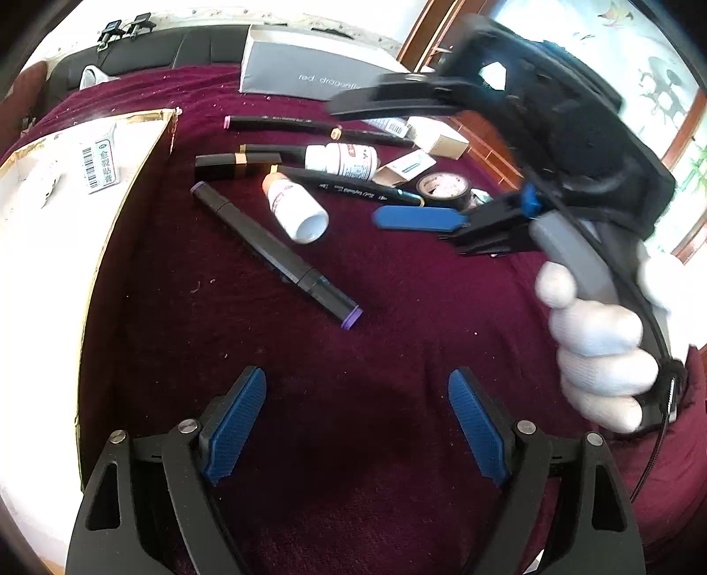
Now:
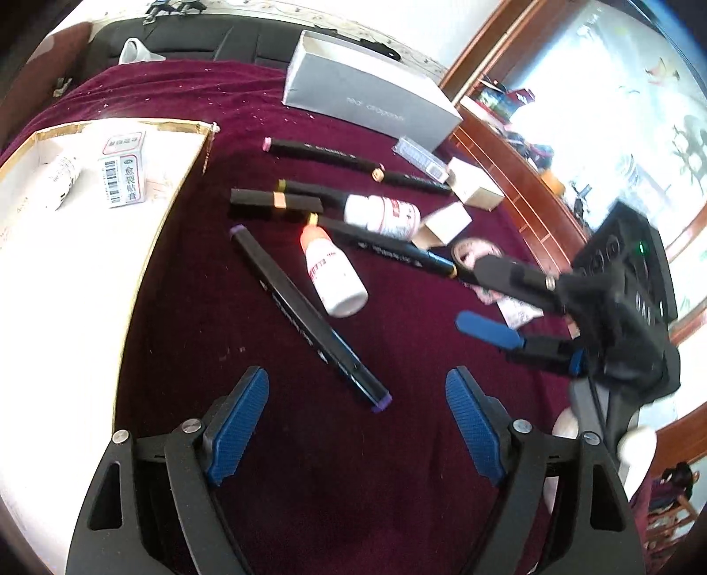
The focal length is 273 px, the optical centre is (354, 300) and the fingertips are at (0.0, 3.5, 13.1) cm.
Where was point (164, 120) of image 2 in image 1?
[131, 115]
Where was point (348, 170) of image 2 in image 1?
[307, 133]
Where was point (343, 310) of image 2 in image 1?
[305, 234]
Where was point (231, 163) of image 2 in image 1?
[196, 143]
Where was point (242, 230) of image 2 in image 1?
[203, 185]
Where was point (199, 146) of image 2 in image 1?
[163, 126]
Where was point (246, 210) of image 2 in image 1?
[211, 173]
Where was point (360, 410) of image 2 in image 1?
[333, 334]
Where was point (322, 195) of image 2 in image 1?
[281, 151]
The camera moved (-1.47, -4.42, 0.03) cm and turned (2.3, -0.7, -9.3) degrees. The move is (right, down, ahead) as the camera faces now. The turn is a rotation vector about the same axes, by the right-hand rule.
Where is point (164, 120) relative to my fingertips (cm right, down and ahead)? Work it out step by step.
Same point in image 1: (131, 115)
Lens distortion: too large to triangulate
Depth ~ 15.0 cm
Right of the camera ~ -16.1 cm
Down from the camera ~ -15.2 cm
Offset = (right, down, depth) - fingertips = (-16.1, -15.2, 15.0) - (0.0, 3.5, 13.1) = (-16.1, -18.7, 1.9) cm
Would closing now pinch that exact spot? no
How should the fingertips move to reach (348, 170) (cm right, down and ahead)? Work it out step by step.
Same point in image 1: (307, 133)
Lens distortion: too large to triangulate
Depth ~ 28.8 cm
Right of the camera ~ -0.6 cm
Down from the camera ~ -15.0 cm
Offset = (right, down, depth) - fingertips = (-0.6, -15.0, 28.8) - (0.0, 3.5, 13.1) = (-0.6, -18.5, 15.7) cm
Would closing now pinch that exact spot? no
